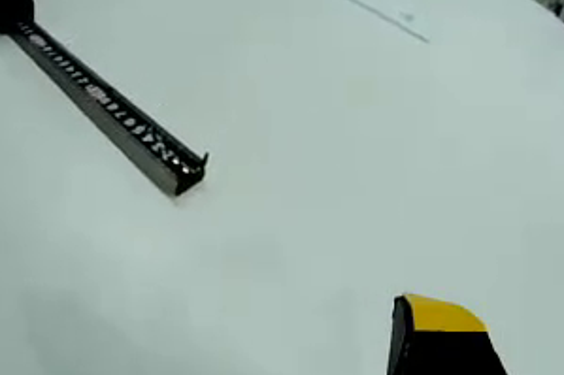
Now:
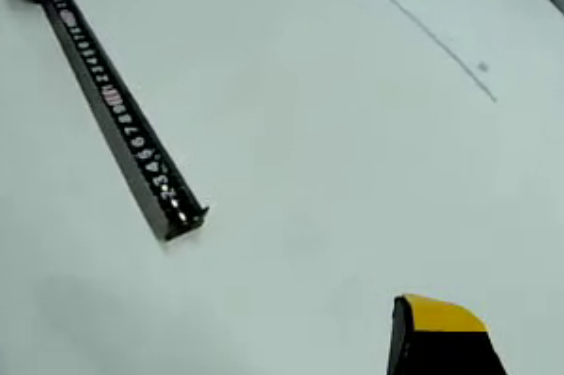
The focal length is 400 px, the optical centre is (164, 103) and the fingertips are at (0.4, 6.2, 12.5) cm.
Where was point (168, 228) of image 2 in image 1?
[176, 182]
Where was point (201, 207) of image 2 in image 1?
[200, 159]
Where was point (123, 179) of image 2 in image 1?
[121, 154]
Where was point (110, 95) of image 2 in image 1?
[93, 91]
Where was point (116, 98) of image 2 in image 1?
[99, 93]
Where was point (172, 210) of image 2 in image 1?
[176, 166]
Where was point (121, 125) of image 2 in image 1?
[111, 112]
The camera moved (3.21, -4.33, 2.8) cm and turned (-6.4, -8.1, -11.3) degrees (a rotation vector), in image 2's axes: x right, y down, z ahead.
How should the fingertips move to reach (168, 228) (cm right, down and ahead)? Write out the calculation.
Same point in image 1: (176, 182)
Lens distortion: small
Corrected for the turn = (176, 182) rotated by (6.4, 8.1, 11.3) degrees = (221, 144)
Parallax in y = 144 - 228 = -84 px
Pixels from centre = 144 - 103 = 41 px
Depth = (focal length * move down - pixels from centre * move ahead) / parallax = (400 * (-4.33) - 41 * 2.8) / (-84) = (-1732 - 114.8) / (-84) = -1846.8 / (-84) = 22.0 cm
Right of the camera ≈ 0.3 cm
Down from the camera ≈ 7.1 cm
Offset = (right, down, depth) - fingertips = (0.3, 7.1, 22.0) - (0.4, 6.2, 12.5) = (-0.1, 0.9, 9.5) cm
Between the fingers? no
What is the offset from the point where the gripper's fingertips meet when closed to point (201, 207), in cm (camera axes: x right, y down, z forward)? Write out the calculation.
Same point in image 1: (200, 159)
Lens distortion: small
Corrected for the turn = (200, 159) rotated by (6.4, 8.1, 11.3) degrees = (250, 127)
Parallax in y = 127 - 207 = -80 px
Pixels from centre = 127 - 103 = 24 px
Depth = (focal length * move down - pixels from centre * move ahead) / parallax = (400 * (-4.33) - 24 * 2.8) / (-80) = (-1732 - 67.2) / (-80) = -1799.2 / (-80) = 22.5 cm
Right of the camera ≈ 2.1 cm
Down from the camera ≈ 6.0 cm
Offset = (right, down, depth) - fingertips = (2.1, 6.0, 22.5) - (0.4, 6.2, 12.5) = (1.7, -0.2, 10.0) cm
Between the fingers? no
